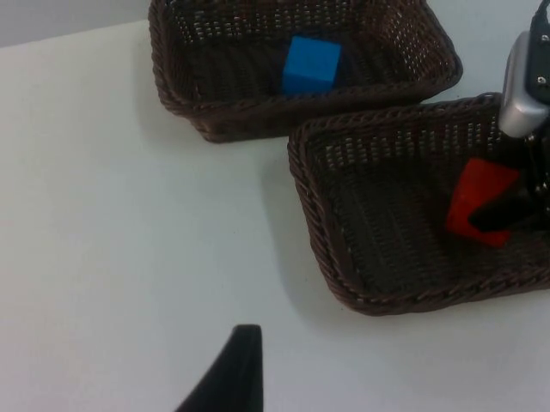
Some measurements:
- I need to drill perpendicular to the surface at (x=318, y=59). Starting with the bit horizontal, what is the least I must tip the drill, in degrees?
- around 83 degrees
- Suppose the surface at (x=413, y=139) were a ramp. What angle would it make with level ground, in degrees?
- around 74 degrees
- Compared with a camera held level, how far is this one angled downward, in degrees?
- around 54 degrees
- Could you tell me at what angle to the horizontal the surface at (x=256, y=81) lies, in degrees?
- around 1 degree
